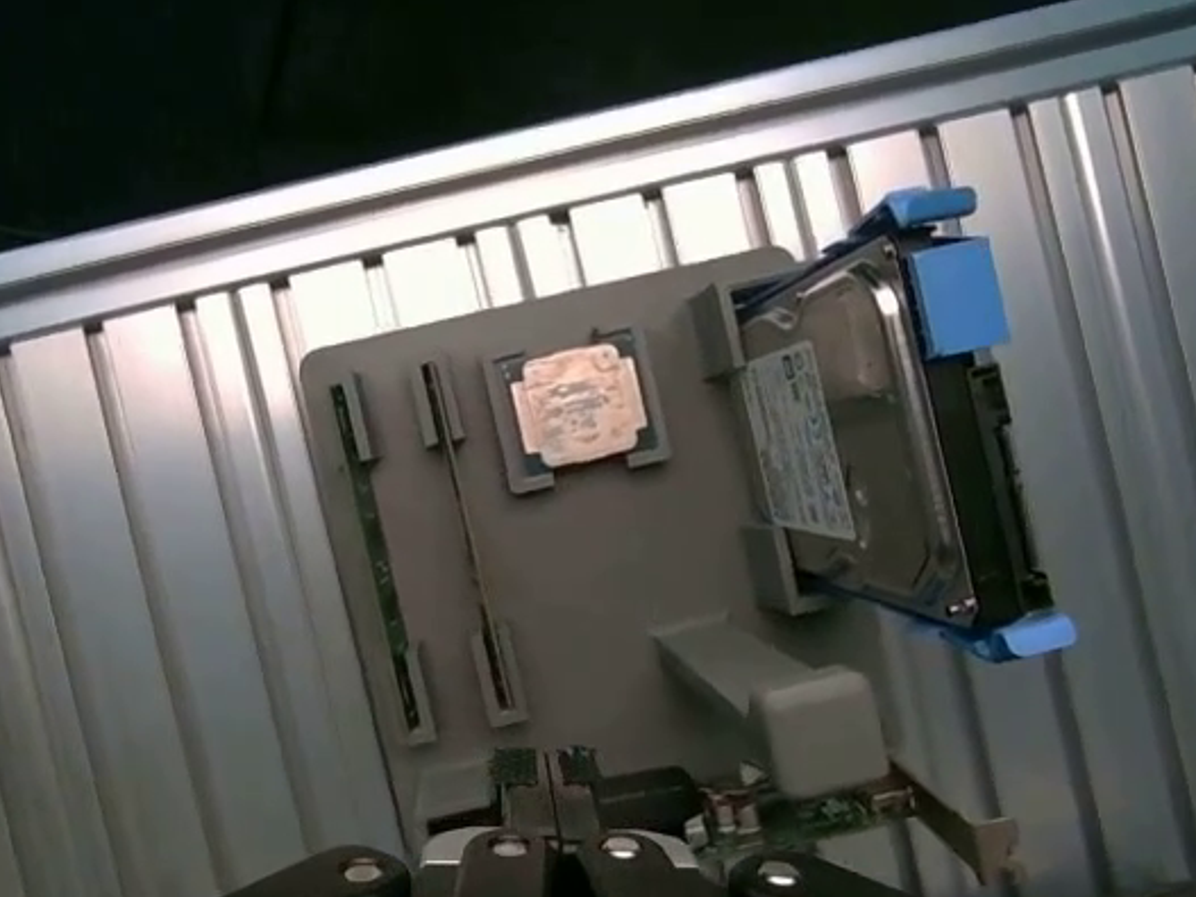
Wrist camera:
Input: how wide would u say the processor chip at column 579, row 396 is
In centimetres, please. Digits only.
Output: 5.0
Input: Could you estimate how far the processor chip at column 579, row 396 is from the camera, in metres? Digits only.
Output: 0.350
